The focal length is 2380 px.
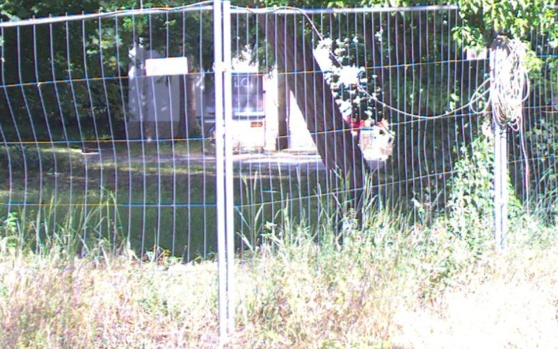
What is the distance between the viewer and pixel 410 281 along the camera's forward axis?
13.0 m

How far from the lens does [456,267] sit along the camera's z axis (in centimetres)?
1424

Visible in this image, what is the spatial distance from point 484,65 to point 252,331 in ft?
12.3

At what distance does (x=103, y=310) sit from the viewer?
508 inches

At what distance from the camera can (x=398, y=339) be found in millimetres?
12807

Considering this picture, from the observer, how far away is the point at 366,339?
41.9 feet

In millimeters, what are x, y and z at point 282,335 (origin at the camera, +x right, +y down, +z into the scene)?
(18, 848, 12649)

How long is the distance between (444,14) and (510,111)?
91 centimetres

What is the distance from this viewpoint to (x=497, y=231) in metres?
16.9

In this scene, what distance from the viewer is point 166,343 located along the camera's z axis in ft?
42.0

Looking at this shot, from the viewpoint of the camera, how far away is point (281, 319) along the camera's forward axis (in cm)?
1288

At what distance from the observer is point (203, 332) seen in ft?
42.2

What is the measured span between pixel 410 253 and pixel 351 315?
1.65m

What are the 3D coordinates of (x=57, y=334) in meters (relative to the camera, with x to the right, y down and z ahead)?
(-1.18, 0.84, 12.78)

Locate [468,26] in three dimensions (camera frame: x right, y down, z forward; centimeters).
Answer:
(124, -96, 1550)
